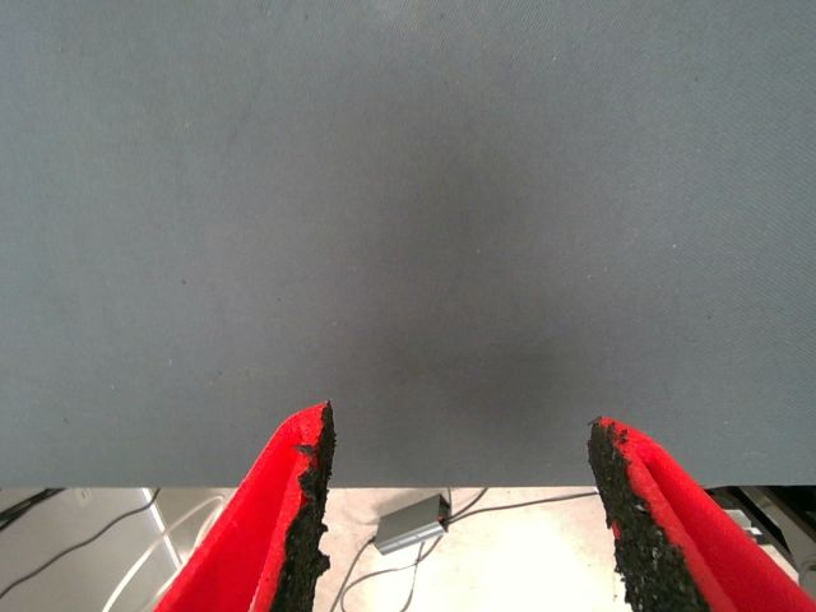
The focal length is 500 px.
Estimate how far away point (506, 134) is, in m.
0.166
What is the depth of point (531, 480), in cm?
22.1
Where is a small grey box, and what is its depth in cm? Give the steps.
Pixel: (421, 522)
Edges: (375, 539), (449, 511)
Size in pixels = sqrt((449 - 375)^2 + (539 - 511)^2) = 79 px
Real size ≈ 23.7 cm
Depth = focal length * real size / size in pixels = 500 * 23.7 / 79 = 150.0 cm
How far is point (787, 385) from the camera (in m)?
0.191
